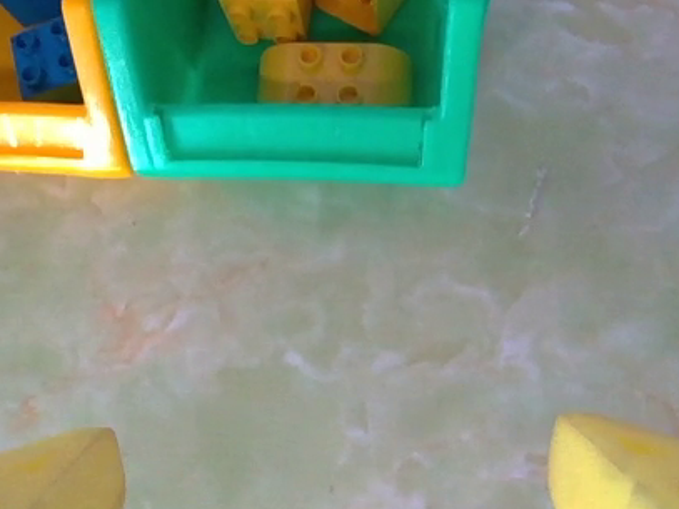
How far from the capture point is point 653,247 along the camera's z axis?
0.242m

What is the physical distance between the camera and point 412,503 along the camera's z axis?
235 mm

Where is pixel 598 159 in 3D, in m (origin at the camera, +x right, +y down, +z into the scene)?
(0.100, -0.037, 0.250)

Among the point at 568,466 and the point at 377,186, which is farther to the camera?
the point at 377,186

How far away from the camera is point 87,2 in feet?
0.648

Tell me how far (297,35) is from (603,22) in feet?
0.411

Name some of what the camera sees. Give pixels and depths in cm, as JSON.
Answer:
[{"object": "green bin", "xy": [284, 147], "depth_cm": 22.5}, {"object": "table", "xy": [618, 264], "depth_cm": 24.2}]

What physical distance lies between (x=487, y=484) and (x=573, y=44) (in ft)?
0.567

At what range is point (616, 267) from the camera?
0.794 feet

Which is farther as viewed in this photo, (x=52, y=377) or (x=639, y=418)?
(x=52, y=377)

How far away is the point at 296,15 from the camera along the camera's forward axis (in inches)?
9.77

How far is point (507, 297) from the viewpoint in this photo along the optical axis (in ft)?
0.801

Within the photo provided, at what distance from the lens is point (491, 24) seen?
0.870 ft

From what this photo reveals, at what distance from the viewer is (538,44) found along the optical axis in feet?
0.858

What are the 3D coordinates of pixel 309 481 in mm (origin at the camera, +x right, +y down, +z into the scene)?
(-11, 81, 240)

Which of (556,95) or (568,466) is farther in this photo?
(556,95)

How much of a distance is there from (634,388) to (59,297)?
0.726 ft

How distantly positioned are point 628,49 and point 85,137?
214mm
